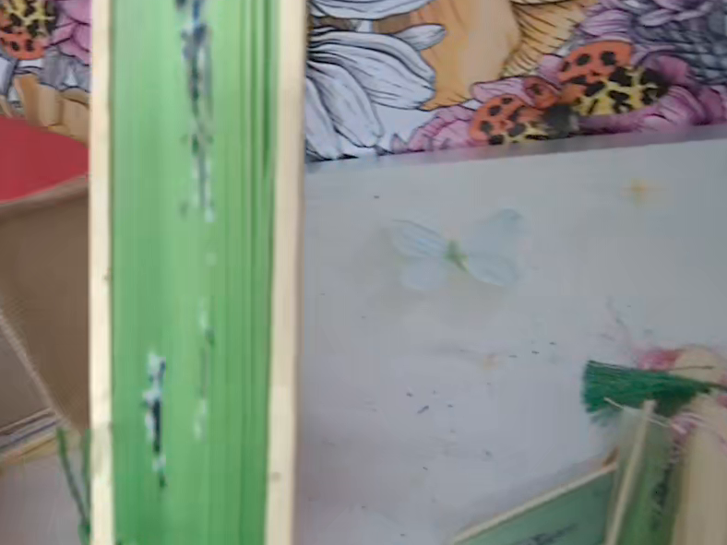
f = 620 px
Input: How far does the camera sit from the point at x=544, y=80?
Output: 63.4 cm
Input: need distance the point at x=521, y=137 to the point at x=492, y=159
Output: 8.4 cm
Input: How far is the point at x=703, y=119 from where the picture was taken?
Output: 64.6 cm
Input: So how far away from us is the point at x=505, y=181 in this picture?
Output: 58.1 cm
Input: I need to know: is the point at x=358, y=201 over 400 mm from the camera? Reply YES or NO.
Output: YES
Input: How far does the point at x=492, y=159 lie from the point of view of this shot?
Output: 60.1 cm
